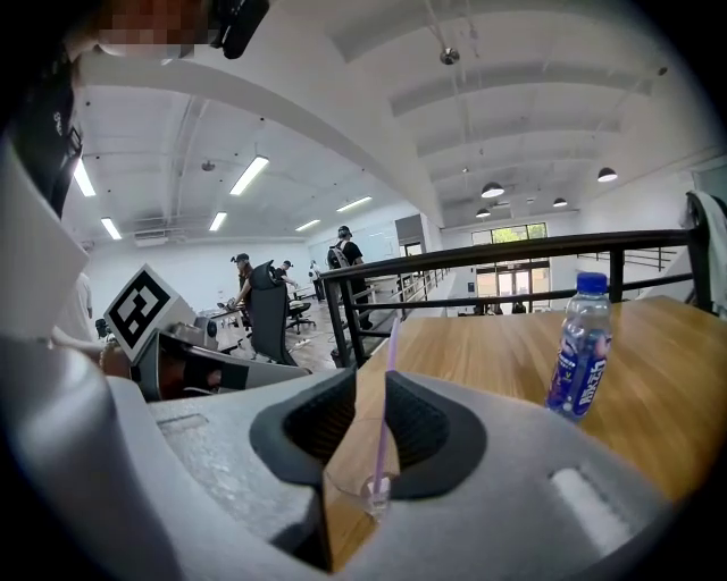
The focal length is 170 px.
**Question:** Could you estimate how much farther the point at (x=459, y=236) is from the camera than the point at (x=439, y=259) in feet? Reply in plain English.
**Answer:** Along the optical axis, the point at (x=459, y=236) is offset behind the point at (x=439, y=259) by 18.2ft.

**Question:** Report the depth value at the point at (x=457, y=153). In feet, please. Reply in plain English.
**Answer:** The point at (x=457, y=153) lies at roughly 10.9ft from the camera.

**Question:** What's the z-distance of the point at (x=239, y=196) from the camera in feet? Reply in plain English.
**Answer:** The point at (x=239, y=196) is at a depth of 12.2ft.

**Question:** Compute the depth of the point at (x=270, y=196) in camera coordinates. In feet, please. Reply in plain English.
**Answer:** Along the camera's viewing axis, the point at (x=270, y=196) is 14.0ft out.

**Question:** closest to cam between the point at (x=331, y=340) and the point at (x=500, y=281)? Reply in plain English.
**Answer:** The nearer to the camera, of the point at (x=331, y=340) and the point at (x=500, y=281), is the point at (x=331, y=340).

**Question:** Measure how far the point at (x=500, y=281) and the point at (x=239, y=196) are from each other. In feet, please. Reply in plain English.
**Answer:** Measured point to point, the point at (x=500, y=281) and the point at (x=239, y=196) are 31.3ft apart.

